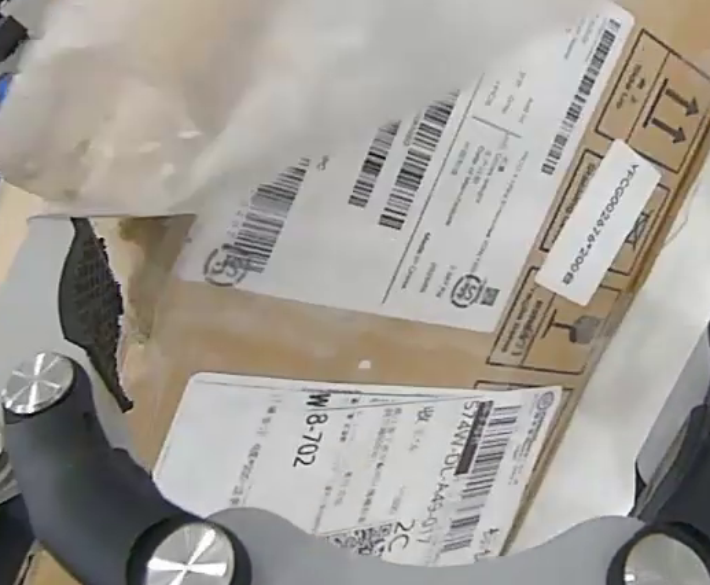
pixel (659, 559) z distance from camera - 61 mm
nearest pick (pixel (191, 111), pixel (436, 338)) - pixel (191, 111)
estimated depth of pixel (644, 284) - 220 mm
